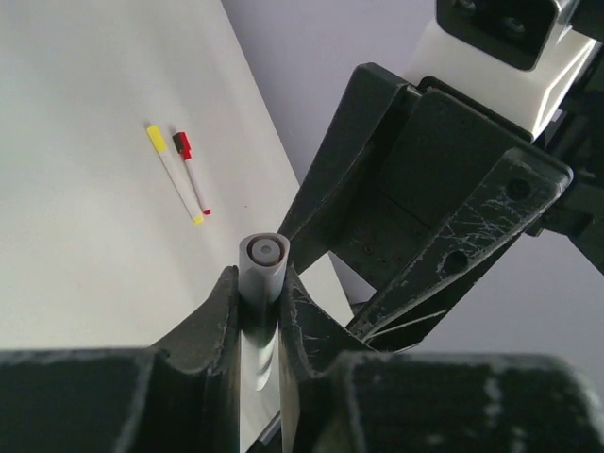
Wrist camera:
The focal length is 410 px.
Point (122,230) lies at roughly 38 cm from the camera.
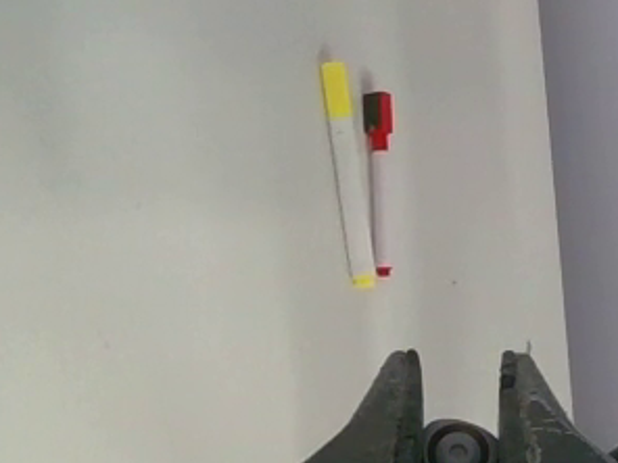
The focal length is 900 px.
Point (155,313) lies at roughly 39 cm from the camera.
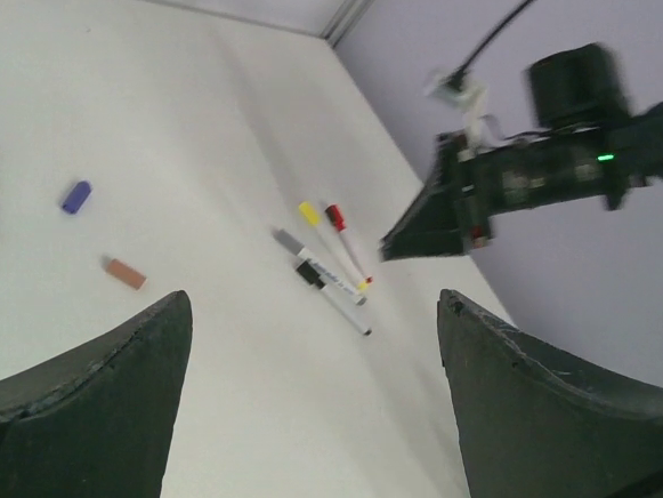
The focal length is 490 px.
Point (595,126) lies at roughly 37 cm from the camera.
